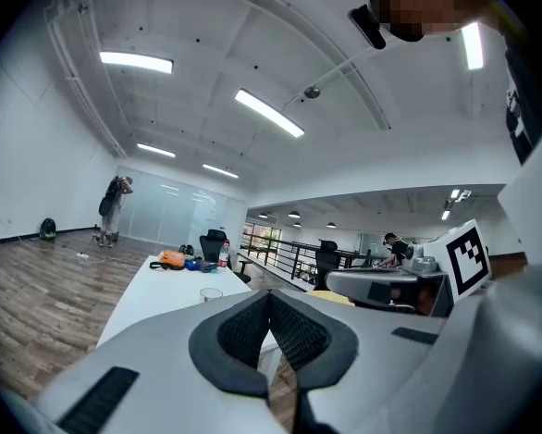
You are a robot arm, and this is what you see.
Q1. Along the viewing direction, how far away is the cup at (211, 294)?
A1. 42cm

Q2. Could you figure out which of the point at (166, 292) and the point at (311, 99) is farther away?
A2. the point at (311, 99)

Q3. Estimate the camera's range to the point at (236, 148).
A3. 457cm

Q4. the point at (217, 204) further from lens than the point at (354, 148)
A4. yes

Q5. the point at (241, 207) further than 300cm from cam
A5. yes

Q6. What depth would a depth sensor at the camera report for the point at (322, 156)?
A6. 335cm

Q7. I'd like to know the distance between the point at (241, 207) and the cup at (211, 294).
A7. 581cm

